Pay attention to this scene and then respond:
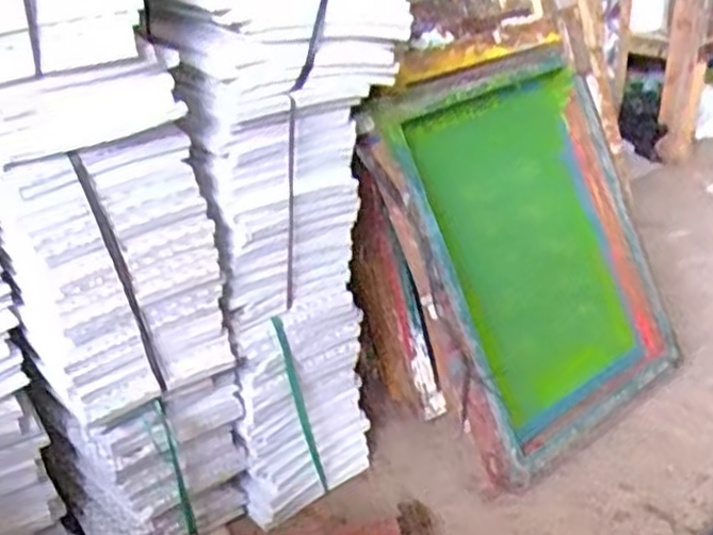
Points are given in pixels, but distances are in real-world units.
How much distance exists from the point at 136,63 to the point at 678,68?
3.636ft

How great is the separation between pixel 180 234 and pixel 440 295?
0.28 metres

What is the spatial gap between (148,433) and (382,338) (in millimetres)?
298

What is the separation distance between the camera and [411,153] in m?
0.86

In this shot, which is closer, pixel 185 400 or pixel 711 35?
pixel 185 400

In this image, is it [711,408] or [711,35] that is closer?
[711,408]

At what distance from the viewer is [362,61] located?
0.75m

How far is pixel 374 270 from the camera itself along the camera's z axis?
35.39 inches

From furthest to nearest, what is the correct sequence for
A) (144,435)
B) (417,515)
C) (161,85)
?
(417,515) > (144,435) > (161,85)

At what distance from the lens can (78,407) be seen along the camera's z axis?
70.5cm

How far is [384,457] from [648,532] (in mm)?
296

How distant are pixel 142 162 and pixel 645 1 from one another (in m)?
1.17

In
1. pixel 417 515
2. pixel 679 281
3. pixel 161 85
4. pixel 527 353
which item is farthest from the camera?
pixel 679 281

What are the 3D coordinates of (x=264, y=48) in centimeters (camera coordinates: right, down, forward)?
(-7.8, -18.6, 68.5)

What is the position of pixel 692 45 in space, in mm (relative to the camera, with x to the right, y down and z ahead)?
(583, -386, 1405)

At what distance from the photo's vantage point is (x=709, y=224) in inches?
51.85

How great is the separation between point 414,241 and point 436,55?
0.741 ft

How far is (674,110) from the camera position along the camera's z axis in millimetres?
1478

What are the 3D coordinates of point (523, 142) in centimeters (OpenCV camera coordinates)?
(19.9, -14.9, 96.1)

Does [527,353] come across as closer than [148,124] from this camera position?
No

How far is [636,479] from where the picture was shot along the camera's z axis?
2.921 ft

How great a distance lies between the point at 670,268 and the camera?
1177mm

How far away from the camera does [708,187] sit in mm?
1430
